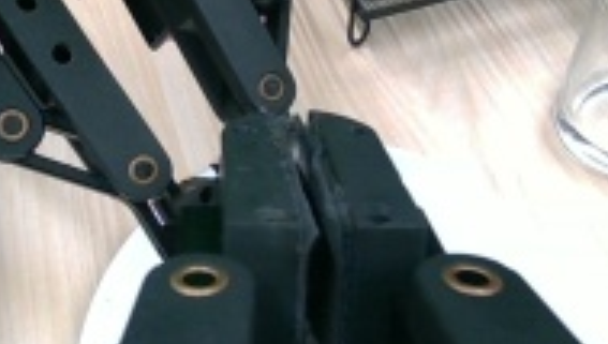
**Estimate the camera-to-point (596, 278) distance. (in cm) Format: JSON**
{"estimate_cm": 31.8}

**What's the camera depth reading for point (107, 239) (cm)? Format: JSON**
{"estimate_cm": 32.4}

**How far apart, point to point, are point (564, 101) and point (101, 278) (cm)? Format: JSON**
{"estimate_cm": 22.8}

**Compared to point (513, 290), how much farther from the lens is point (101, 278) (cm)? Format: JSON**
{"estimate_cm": 21.4}

